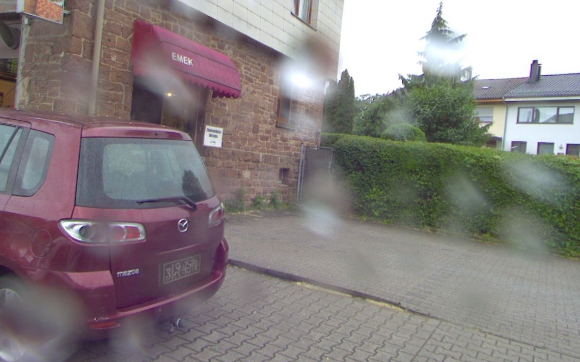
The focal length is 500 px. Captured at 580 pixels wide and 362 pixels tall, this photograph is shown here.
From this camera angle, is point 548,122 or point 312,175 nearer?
point 312,175

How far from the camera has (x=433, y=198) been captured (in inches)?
495

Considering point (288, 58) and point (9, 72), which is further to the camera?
point (288, 58)

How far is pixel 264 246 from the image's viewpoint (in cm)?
745

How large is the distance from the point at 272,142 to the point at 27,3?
708 cm

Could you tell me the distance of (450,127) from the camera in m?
18.8

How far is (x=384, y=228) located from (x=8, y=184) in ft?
31.5

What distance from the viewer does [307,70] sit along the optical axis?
14.3 meters

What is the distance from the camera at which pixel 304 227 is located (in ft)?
33.9

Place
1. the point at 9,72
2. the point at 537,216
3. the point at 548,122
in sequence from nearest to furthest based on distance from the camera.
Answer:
the point at 9,72 → the point at 537,216 → the point at 548,122

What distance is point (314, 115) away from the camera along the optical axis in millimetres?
15020

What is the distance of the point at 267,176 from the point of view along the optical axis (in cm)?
1264

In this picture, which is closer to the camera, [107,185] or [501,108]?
[107,185]

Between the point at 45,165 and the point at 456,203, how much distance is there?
1067 centimetres

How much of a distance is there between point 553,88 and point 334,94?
17.1 meters

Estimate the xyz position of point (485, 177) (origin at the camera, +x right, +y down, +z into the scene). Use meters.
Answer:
(4.52, -0.09, 11.81)

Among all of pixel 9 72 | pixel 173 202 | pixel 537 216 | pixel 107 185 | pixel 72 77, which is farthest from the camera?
pixel 537 216

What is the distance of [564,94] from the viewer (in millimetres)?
37431

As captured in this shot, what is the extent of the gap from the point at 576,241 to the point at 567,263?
4.32 feet

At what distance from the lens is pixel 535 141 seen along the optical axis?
3945cm

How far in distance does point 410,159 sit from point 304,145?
3215 mm

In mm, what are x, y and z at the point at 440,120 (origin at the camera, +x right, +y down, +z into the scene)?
(5506, -2159, 18516)

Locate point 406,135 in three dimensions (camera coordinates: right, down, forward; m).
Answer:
(3.79, -1.43, 16.41)
